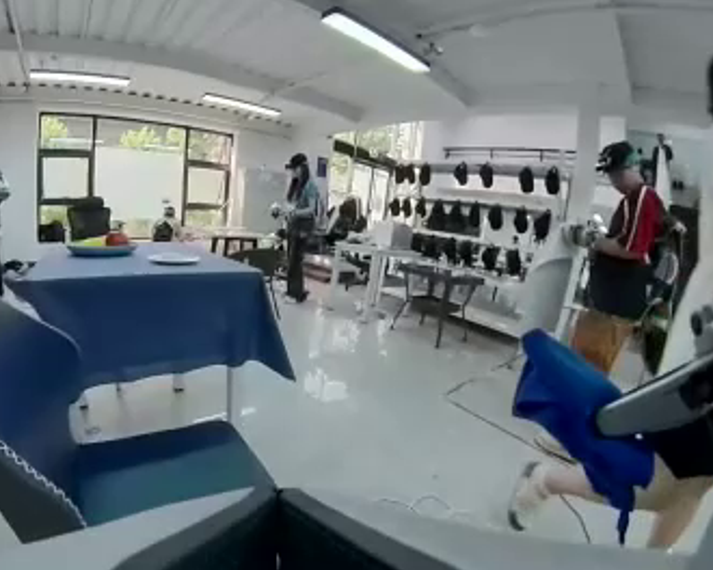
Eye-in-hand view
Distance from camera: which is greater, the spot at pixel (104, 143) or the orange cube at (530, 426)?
no orange cube in view
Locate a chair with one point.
(46, 422)
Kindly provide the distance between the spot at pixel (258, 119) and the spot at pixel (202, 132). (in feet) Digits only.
3
